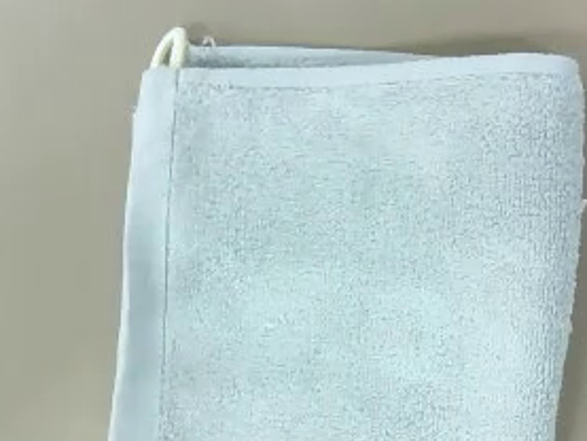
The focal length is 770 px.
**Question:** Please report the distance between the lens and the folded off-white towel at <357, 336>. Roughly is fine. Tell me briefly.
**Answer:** I'd estimate 0.27 m.

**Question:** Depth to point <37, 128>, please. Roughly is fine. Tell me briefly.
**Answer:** About 0.35 m.

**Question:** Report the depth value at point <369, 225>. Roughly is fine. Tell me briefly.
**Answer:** Approximately 0.27 m.

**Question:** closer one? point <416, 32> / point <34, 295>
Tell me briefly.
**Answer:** Point <416, 32> is closer.

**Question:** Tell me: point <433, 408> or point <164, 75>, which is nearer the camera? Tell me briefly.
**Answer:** Point <433, 408> is the nearer one.

